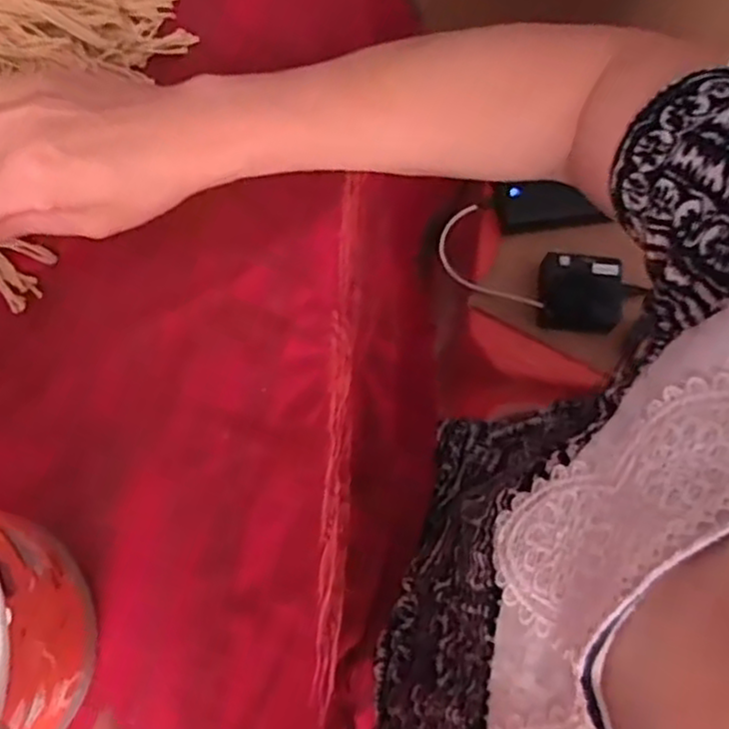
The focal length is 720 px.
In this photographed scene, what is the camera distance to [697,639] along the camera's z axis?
224 mm

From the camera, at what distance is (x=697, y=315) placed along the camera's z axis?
0.303 metres

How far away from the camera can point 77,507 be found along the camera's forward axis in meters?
0.372

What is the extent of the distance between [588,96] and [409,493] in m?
0.325

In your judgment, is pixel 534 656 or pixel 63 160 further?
pixel 63 160

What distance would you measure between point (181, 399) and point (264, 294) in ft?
0.246

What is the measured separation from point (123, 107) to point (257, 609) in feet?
0.819

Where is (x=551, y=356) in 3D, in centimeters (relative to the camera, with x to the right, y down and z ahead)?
(19.5, -0.9, 75.3)

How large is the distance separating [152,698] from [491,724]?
16.7cm

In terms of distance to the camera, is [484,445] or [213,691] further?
[484,445]

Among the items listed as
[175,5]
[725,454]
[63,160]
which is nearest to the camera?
[725,454]

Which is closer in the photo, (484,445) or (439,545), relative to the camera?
(439,545)

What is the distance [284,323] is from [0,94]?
0.174 metres

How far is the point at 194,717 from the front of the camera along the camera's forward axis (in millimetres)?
349

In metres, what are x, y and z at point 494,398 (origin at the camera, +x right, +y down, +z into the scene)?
(0.145, 0.038, 0.802)

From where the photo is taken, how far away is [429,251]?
74.9 cm

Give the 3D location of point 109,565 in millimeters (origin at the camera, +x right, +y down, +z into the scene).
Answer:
(-129, 101, 365)

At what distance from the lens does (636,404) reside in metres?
0.298

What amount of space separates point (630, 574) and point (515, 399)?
544 mm

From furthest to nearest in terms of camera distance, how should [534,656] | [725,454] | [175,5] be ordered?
[175,5]
[534,656]
[725,454]

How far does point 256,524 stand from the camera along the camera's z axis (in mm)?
374

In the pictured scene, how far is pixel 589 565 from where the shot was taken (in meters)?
0.277

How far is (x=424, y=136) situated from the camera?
0.368m
